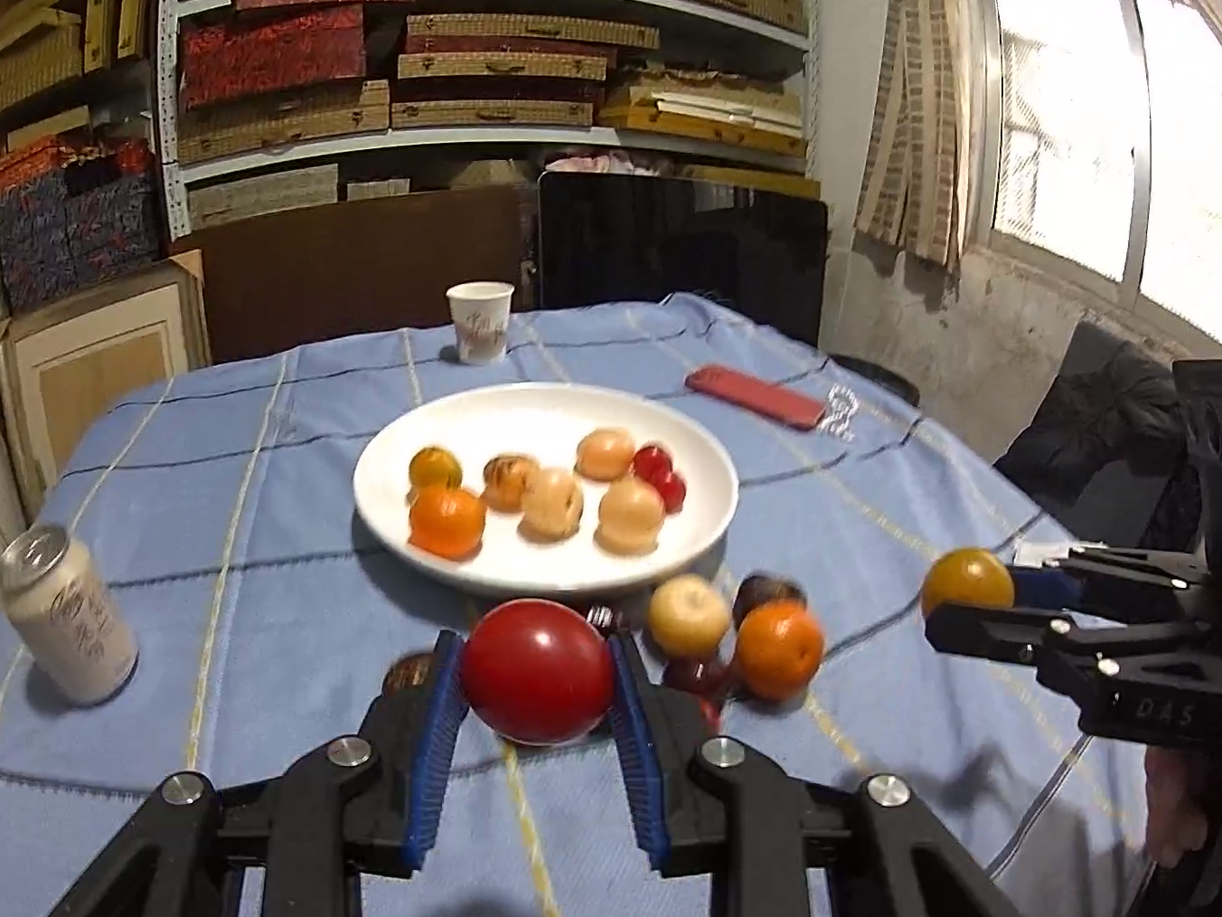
[INFO] the red tomato at pixel (533,664) width: 0.031m.
[INFO] nearer to lens (the white plate / the paper cup): The white plate.
[INFO] camera range to the drink can at pixel (77,615): 0.210m.
